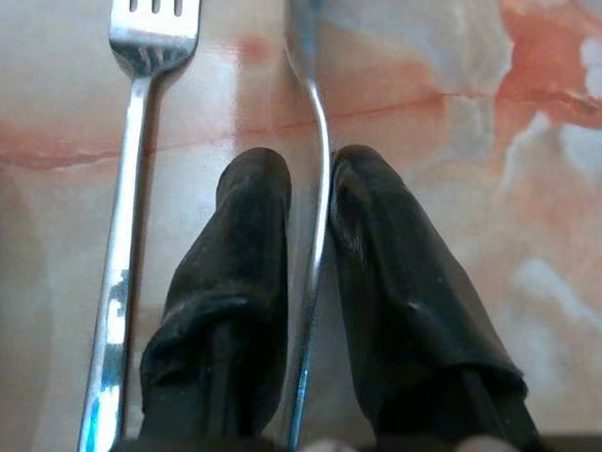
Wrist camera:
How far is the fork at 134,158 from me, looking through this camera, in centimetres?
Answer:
9.8
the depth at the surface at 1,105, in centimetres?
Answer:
9.8
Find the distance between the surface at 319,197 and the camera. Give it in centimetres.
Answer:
11.2
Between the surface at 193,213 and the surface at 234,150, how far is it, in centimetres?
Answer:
2.0
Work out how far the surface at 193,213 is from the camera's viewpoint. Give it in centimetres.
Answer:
9.9
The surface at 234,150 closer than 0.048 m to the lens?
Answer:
no
